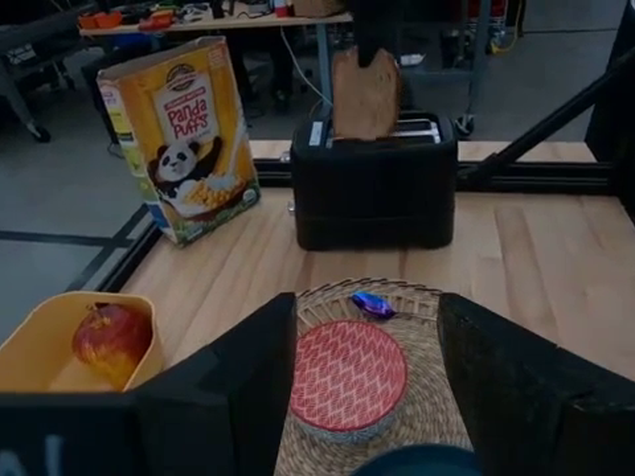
Relative to the gripper's current aim, how far over and up or down is the bowl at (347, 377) in millimeters? A rough figure will do. Tell me briefly.
Move the gripper 1mm to the left and 194mm down.
How much more forward travel do the fingers need to be level with the bowl in millimeters? A rough figure will do. Tell me briefly.
About 229mm along the axis.
